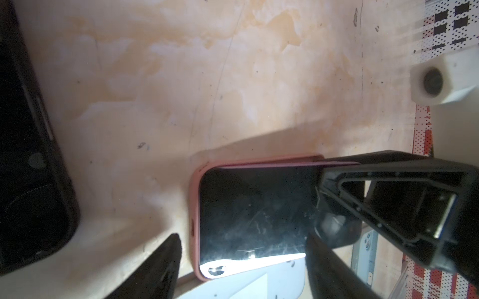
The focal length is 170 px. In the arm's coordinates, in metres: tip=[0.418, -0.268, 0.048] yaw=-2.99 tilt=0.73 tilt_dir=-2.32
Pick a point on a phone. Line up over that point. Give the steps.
Phone: pixel (255, 213)
Spot straight below the gripper: (221, 228)
Offset right in the picture ≈ 0.025 m
Offset up in the picture ≈ 0.005 m
Picture right, in the arm's axes = (cos(yaw), sin(yaw)) = (cos(-2.99), sin(-2.99)) = (-0.989, -0.151)
Picture up, in the arm's axes = (-sin(yaw), cos(yaw)) = (0.151, -0.989)
Move = offset right × picture right + offset up × picture up = 0.025 × (-0.989, -0.151) + 0.005 × (0.151, -0.989) = (-0.024, -0.009) m
Target = tip + move = (0.418, -0.268) + (-0.024, -0.009) = (0.394, -0.277) m
Length of the move = √((-0.024)² + (-0.009)²) = 0.026 m
Lined up already (within 0.02 m)? 0.026 ≥ 0.02, so no
